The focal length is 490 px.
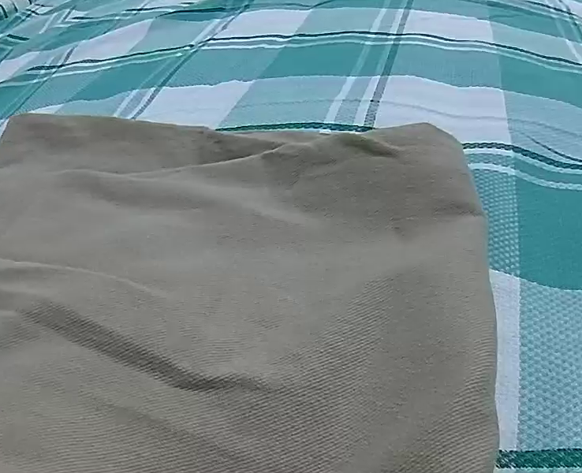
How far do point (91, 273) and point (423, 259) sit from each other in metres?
0.12

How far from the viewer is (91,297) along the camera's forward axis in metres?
0.16

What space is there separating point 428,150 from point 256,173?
7.7cm

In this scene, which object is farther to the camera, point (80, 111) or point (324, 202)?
point (80, 111)

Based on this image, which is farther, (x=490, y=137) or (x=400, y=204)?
(x=490, y=137)

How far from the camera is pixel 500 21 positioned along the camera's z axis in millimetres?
409

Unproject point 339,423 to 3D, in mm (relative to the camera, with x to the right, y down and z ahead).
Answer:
(13, 48, 119)

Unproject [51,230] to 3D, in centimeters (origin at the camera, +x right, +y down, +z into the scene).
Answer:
(-10.8, -0.7, 20.5)

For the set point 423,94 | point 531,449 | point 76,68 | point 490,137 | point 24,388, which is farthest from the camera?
point 76,68

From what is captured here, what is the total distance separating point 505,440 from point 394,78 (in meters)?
0.26

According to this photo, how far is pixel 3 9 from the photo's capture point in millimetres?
773

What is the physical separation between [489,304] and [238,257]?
0.286 feet

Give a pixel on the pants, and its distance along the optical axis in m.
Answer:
(151,322), 0.149 m

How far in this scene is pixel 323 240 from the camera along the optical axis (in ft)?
0.58

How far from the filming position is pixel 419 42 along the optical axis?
1.201 ft

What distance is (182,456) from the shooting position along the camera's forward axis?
114 millimetres

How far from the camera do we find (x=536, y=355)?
140mm

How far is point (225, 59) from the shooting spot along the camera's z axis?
1.262 feet
